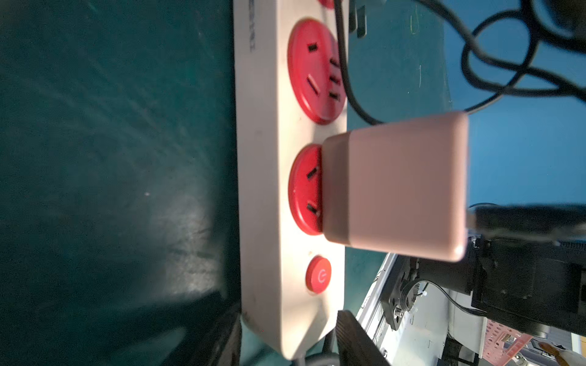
[INFO] power strip visible: yes
[INFO] the button distance from lens: 9 cm
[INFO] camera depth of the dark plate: not in view
[INFO] the spot at pixel 269,265 range from camera: 8 cm
